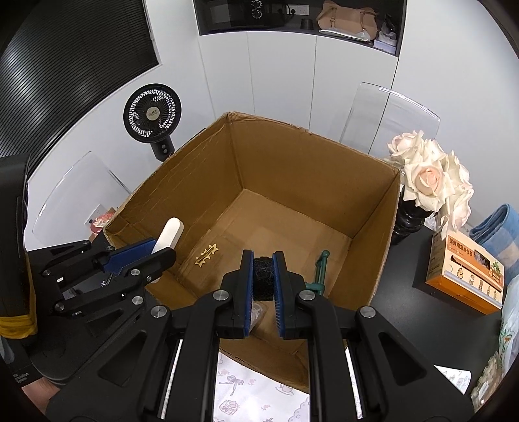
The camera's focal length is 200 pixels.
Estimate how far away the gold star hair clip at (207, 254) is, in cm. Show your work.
Real size ≈ 5.8 cm
Opposite edges: (195, 265), (216, 246)
Apparent size = √((216 - 195)² + (265 - 246)²) = 28 px
Distance from the camera = focal length × real size / apparent size = 200 × 5.8 / 28 = 41.4 cm
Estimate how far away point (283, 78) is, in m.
1.033
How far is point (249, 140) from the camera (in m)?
0.340
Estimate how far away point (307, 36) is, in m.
0.744
